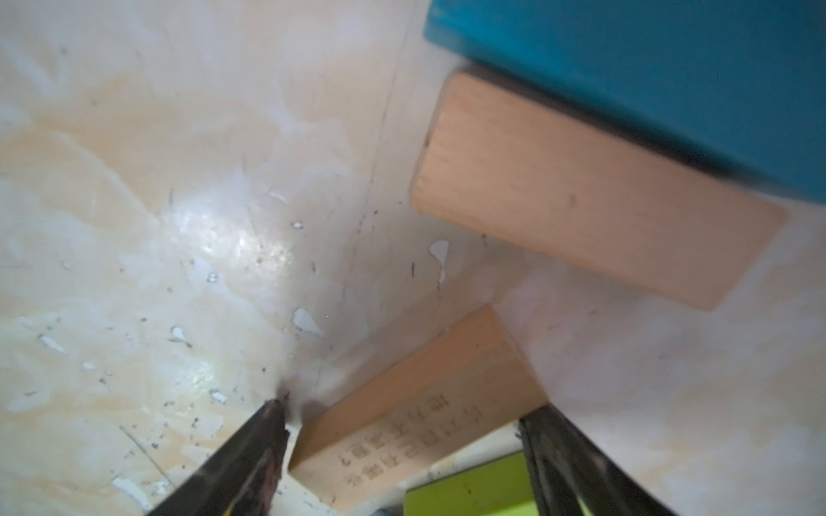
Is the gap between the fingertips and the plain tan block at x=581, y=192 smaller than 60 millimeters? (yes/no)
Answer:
No
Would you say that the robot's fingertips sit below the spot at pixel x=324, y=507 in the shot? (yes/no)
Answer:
No
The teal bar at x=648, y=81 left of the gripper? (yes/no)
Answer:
No
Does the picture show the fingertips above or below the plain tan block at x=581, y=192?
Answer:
Below
